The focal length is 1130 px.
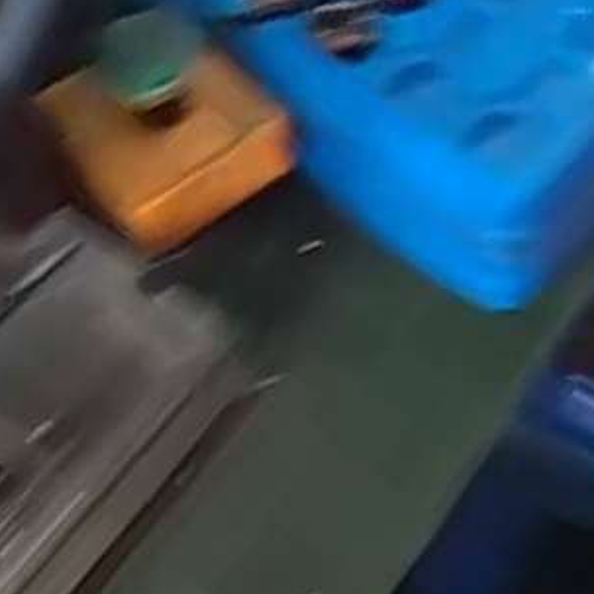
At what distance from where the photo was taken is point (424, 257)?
470mm

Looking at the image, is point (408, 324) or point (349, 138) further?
point (408, 324)

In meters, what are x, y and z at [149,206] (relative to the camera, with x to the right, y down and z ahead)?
(-0.057, -0.035, 0.439)

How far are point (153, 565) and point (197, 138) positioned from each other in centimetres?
16.4

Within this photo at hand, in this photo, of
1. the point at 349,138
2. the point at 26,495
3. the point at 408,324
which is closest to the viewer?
the point at 26,495

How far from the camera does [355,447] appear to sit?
0.66 metres

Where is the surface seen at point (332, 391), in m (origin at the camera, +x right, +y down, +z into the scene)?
(0.020, 0.053, 0.651)

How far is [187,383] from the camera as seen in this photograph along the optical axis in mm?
415

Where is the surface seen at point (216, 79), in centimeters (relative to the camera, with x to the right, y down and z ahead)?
(-3.2, -8.7, 44.6)

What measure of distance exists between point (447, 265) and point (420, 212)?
27mm

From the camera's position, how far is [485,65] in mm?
460

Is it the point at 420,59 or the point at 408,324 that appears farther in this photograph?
the point at 408,324

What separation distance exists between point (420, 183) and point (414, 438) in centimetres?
24.6

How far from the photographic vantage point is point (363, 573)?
683 mm

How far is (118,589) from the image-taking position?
1.389ft

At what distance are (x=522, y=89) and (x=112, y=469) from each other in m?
0.22

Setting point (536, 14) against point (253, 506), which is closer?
point (536, 14)

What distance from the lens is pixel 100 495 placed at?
1.343ft

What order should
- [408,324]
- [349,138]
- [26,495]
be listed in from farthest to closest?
[408,324]
[349,138]
[26,495]

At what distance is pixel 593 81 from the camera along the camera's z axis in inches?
17.77

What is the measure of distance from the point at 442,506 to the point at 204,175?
1.017 ft

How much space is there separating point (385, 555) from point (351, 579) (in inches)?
0.95

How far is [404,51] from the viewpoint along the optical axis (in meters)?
0.46
